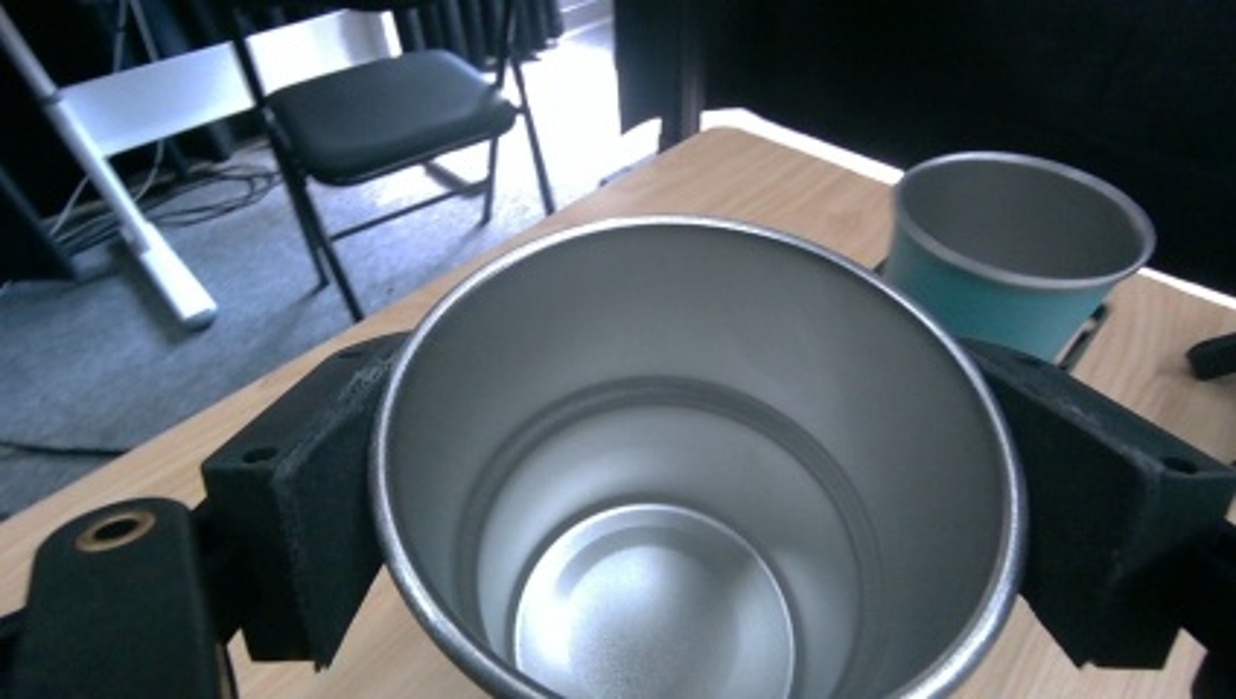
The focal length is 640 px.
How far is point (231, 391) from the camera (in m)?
1.252
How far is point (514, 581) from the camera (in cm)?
11.0
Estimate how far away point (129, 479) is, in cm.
35.4
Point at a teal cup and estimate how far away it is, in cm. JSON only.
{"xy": [1012, 254], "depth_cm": 26.7}
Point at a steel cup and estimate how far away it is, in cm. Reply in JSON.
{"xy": [686, 482], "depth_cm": 12.2}
